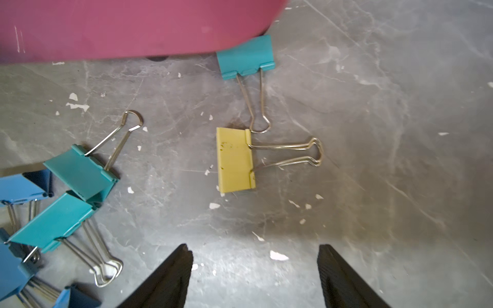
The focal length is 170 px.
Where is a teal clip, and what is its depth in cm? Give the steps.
Position in the image: (242, 60)
Edge pixels: (219, 64), (272, 51)
Size in the image = √((272 − 219)² + (64 − 51)²) = 55 px
Real size ≈ 5.0 cm
Depth = focal length × real size / size in the image = 170 × 5.0 / 55 = 15.5 cm
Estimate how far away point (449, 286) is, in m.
0.150
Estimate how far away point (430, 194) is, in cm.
15.8
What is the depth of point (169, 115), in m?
0.170
